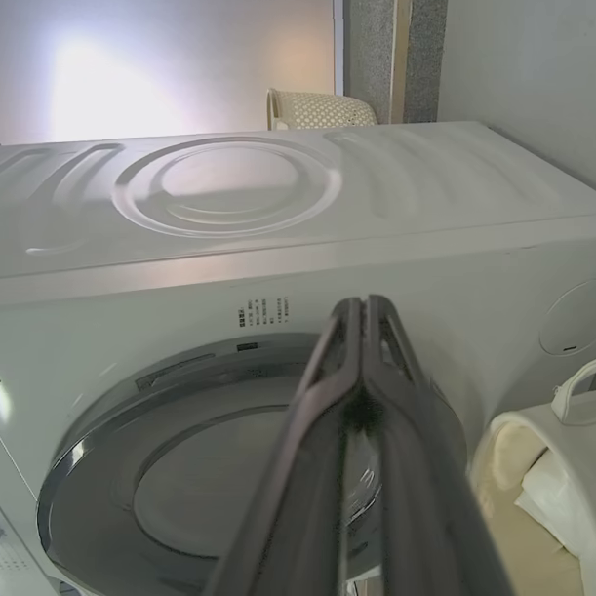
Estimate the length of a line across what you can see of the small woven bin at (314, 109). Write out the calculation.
Actual span ~ 26.8 cm
Endpoints: (267, 109), (373, 109)
Span in pixels = 373 - 267 = 106 px
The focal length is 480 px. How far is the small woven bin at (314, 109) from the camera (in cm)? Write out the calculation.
Distance = focal length * actual span / span in pixels = 480 * 26.8 / 106 = 121.4 cm
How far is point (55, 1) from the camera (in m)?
1.13
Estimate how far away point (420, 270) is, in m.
0.49
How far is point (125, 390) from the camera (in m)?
0.46
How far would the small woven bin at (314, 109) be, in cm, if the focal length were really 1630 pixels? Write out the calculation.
Distance = focal length * actual span / span in pixels = 1630 * 26.8 / 106 = 412.1 cm
